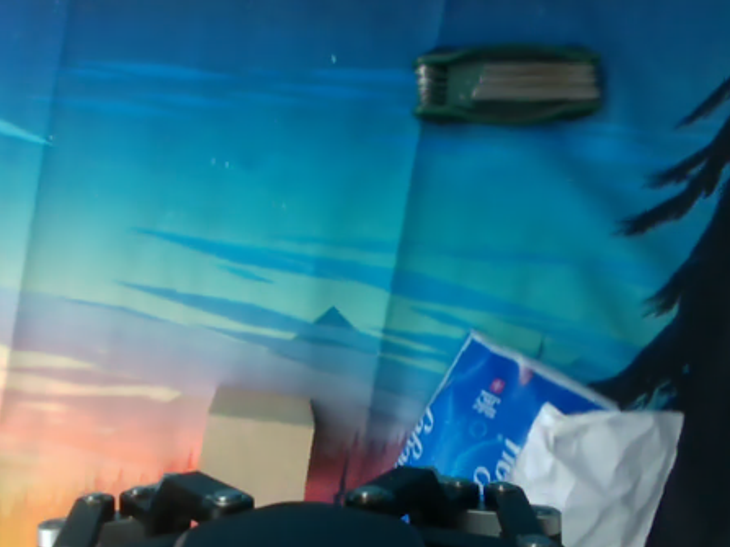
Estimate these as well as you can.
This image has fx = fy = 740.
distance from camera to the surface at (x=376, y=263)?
Around 447 mm.
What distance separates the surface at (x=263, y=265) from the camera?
Around 439 mm.
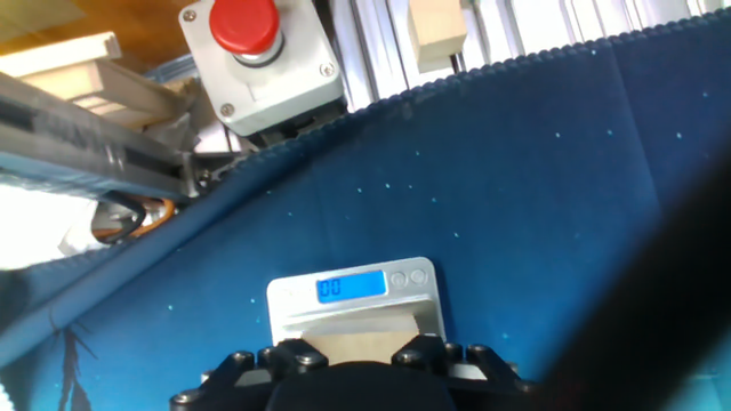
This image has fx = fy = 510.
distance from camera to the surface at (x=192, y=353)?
Around 329 mm.
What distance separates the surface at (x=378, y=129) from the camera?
Around 336 mm.
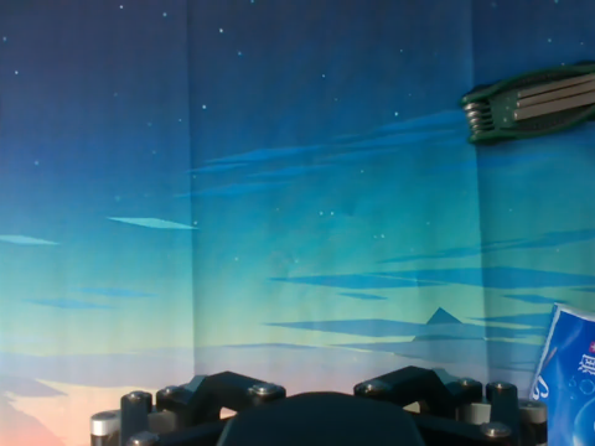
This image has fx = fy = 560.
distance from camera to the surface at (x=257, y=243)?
Around 419 mm.
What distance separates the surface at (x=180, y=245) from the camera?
Around 422 mm.
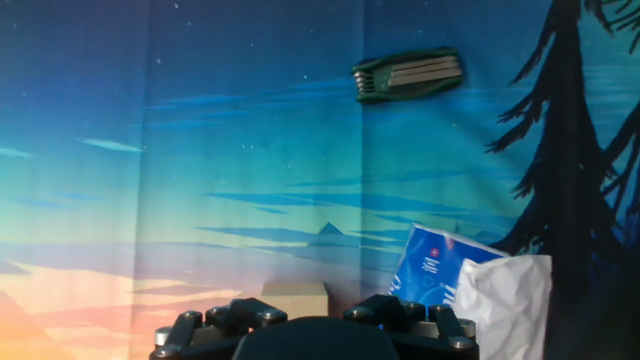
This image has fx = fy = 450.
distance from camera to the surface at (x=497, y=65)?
Around 468 mm.
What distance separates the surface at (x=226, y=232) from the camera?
Around 440 mm.
